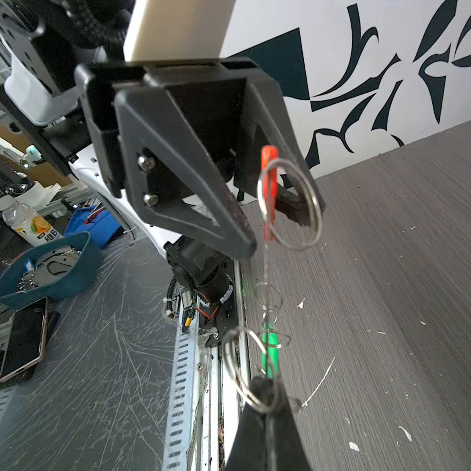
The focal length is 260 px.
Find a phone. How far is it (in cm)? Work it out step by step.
Position in the image: (24, 338)
Edge pixels: (19, 373), (37, 301)
Span in the image = sqrt((37 - 19)^2 + (373 - 301)^2) = 74 px
Real span: about 16.0 cm
Distance = focal length * real span / span in the image = 260 * 16.0 / 74 = 56.2 cm
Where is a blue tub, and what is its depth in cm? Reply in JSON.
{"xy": [77, 281], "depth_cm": 62.1}
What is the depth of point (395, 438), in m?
0.298
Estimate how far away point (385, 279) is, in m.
0.430
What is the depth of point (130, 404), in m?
0.414
